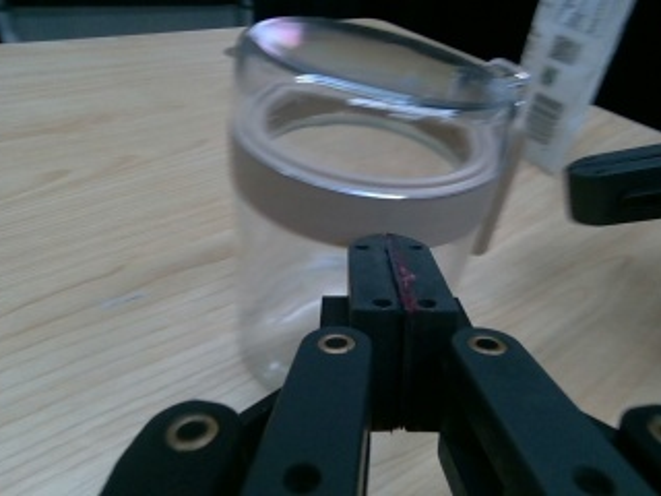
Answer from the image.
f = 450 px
Relative to the camera, the spot at (478, 401) sits at a depth of 2.4 in.
The spot at (32, 34) appears at a camera distance of 52.4 in.
Of the spot at (104, 472) and the spot at (27, 147), nearest the camera position is the spot at (104, 472).
The camera is separated from the spot at (145, 466) by 2.0 in.
